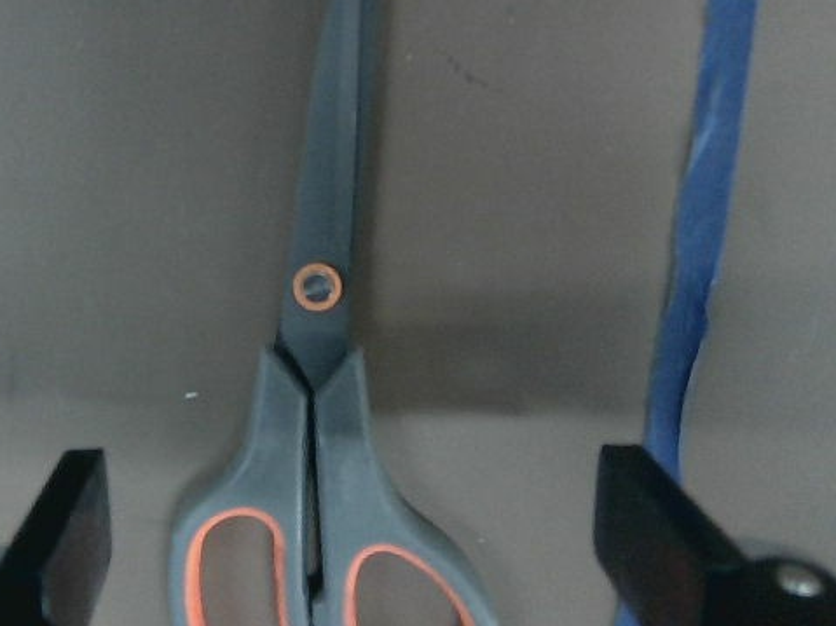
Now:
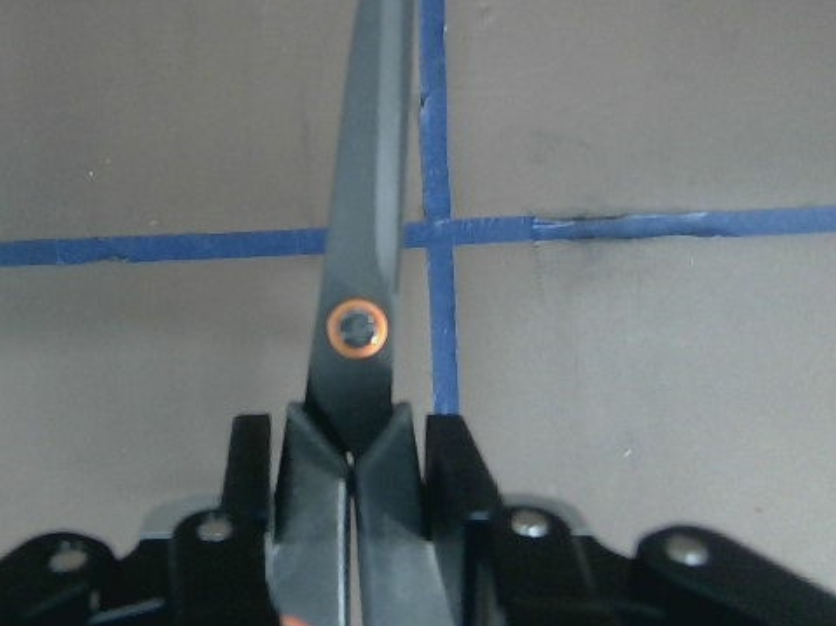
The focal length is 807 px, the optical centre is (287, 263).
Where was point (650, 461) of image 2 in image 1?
out of view
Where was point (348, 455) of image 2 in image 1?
moved
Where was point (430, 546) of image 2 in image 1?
moved
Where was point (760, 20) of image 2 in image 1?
out of view
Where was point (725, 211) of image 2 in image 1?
out of view
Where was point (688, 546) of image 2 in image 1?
on the gripper
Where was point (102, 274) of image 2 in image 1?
out of view
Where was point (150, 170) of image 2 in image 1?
out of view
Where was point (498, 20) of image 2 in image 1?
out of view
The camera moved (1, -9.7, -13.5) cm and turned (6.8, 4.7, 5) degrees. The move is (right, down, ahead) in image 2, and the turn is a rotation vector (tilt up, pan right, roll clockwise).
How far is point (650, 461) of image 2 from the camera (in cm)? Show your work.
Match in image 1: out of view, so can't triangulate
Estimated depth: about 32.2 cm
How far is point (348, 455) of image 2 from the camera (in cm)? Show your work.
Match in image 1: it moved, so can't triangulate
Estimated depth: about 14.0 cm
